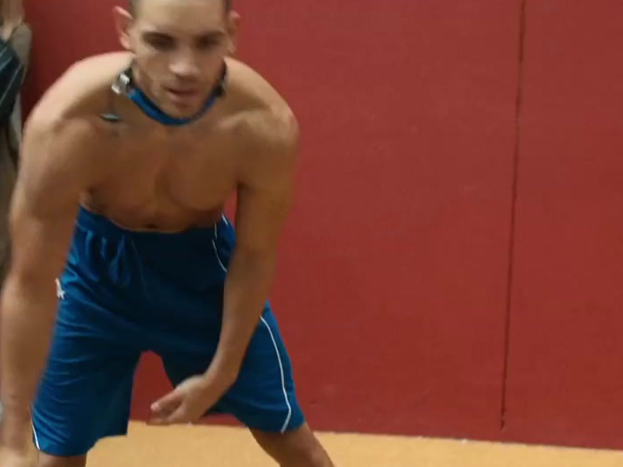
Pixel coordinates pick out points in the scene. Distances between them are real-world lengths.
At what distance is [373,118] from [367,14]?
0.23 metres

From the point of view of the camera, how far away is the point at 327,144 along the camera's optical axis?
254 centimetres

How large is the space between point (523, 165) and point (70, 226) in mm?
1190

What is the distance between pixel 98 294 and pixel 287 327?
877mm

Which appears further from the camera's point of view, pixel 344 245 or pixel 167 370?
pixel 344 245

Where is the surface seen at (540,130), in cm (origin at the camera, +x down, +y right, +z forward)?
(-23, 50, 244)

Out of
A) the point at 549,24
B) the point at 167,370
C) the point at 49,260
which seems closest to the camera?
the point at 49,260

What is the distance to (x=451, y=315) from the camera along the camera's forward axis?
2592mm

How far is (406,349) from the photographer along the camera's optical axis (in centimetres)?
264

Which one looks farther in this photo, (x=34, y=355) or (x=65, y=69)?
(x=65, y=69)

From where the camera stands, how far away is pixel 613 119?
7.92 feet

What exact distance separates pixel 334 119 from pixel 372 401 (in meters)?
0.68

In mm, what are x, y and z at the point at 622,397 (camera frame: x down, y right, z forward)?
(381, 721, 2584)

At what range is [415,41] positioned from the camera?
2.45 metres

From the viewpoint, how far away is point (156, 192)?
68.1 inches

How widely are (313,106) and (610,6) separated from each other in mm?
679

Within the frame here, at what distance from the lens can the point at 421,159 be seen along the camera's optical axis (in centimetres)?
251

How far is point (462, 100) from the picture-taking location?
246 cm

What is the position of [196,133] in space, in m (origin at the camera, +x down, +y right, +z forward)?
(-0.14, -0.17, 1.65)

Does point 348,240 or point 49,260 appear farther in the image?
point 348,240

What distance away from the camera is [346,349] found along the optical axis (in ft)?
8.75

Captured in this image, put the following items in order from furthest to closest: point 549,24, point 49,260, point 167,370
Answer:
1. point 549,24
2. point 167,370
3. point 49,260

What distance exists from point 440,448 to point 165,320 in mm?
1006
